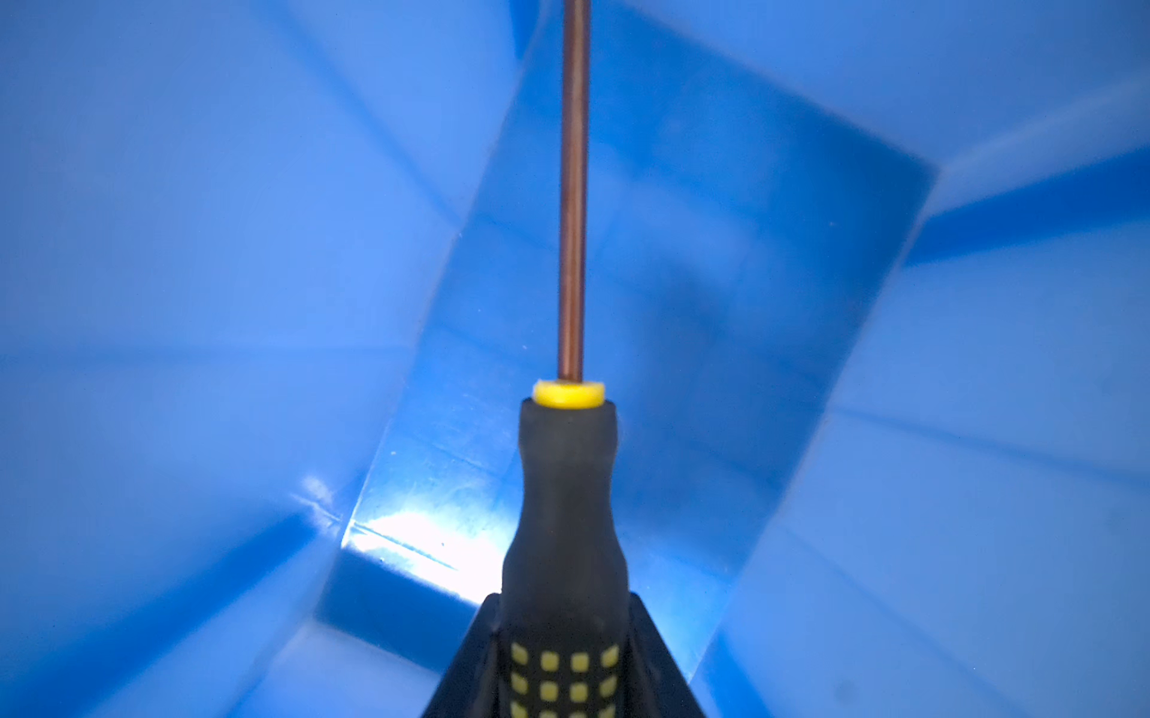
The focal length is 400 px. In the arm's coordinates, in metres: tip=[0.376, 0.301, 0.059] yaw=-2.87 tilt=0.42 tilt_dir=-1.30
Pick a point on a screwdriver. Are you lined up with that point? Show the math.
Screwdriver: at (565, 599)
Where the gripper would land: (565, 599)
Gap right in the picture: about 0.000 m
Gap up in the picture: about 0.015 m
Picture right, in the arm's axes = (cos(yaw), sin(yaw)) = (cos(-2.87), sin(-2.87)) = (-0.963, -0.268)
Picture up, in the arm's axes = (-sin(yaw), cos(yaw)) = (0.268, -0.963)
Move = gap right * picture right + gap up * picture up = 0.000 * (-0.963, -0.268) + 0.015 * (0.268, -0.963) = (0.004, -0.014) m
Target = tip + move = (0.376, 0.301) + (0.004, -0.014) = (0.380, 0.287) m
Distance to move = sqrt(0.004^2 + (-0.014)^2) = 0.015 m
Lined up (within 0.02 m)? 0.015 < 0.02, so yes
